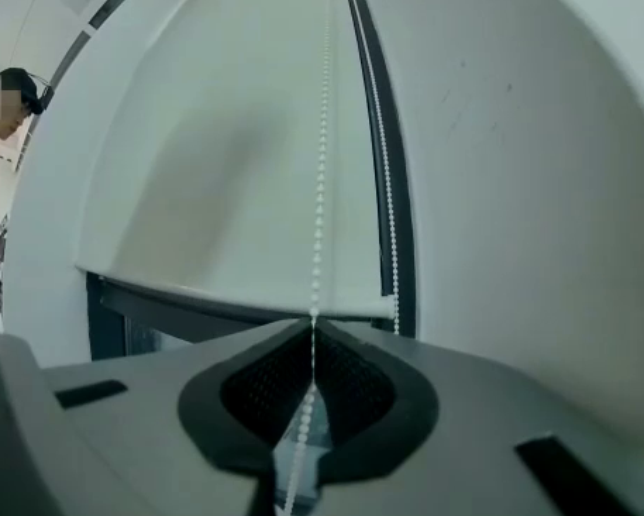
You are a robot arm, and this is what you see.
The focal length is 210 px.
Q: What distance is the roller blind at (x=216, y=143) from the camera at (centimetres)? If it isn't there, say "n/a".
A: 26.9
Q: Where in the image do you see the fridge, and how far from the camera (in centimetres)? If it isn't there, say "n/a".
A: n/a
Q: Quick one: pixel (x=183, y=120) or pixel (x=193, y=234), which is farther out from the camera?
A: pixel (x=183, y=120)
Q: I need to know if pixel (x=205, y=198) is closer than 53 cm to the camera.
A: yes
